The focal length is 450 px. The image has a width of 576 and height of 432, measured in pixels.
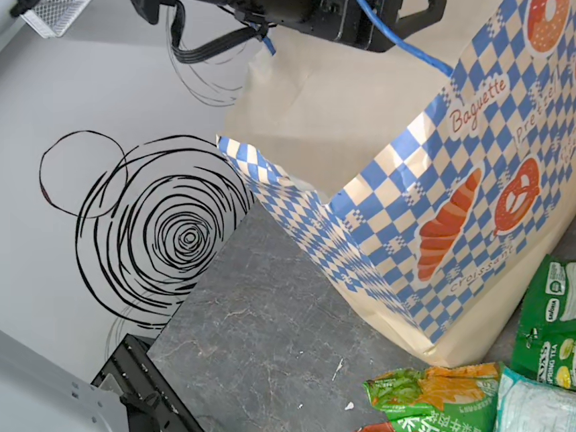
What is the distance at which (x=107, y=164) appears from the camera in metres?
0.700

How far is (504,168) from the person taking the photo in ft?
0.933

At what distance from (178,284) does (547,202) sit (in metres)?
0.620

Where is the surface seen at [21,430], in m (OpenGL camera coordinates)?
(-0.212, -0.162, -0.359)

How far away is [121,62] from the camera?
26.83 inches

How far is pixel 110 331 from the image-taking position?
75.1 cm

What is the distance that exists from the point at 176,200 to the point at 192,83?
0.177 metres

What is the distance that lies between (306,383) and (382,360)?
97 millimetres

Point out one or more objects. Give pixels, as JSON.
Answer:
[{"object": "blue cord", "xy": [428, 60]}]

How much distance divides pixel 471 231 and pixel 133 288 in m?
0.609

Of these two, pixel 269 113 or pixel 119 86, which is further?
pixel 119 86

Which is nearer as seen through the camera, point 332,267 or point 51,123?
point 332,267

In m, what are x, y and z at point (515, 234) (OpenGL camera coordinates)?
(0.172, -0.014, -0.328)

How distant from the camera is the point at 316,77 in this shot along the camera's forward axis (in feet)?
1.334

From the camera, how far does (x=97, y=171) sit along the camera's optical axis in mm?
693

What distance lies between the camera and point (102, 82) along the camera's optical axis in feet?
2.212

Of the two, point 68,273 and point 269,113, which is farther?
point 68,273

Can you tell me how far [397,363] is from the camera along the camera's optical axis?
1.492ft
